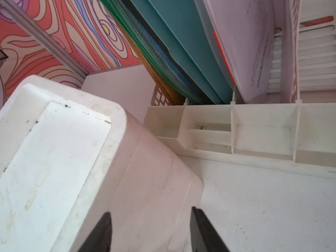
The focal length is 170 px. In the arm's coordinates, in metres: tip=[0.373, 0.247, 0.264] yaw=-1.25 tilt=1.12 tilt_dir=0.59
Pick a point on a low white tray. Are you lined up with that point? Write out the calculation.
Low white tray: at (296, 129)
Going straight down, the gripper lands at: (225, 238)
Error right in the picture ≈ 0.128 m
Error up in the picture ≈ 0.113 m
Picture right, in the arm's axes = (cos(yaw), sin(yaw)) = (cos(-1.25), sin(-1.25)) = (0.315, -0.949)
Picture up, in the arm's axes = (-sin(yaw), cos(yaw)) = (0.949, 0.315)
Move = error right · picture right + error up · picture up = 0.128 · (0.315, -0.949) + 0.113 · (0.949, 0.315) = (0.148, -0.086) m
Target = tip + move = (0.373, 0.247) + (0.148, -0.086) = (0.521, 0.161) m
Distance to move = √(0.148² + (-0.086)²) = 0.171 m
Lined up (within 0.02 m)? 0.171 ≥ 0.02, so no
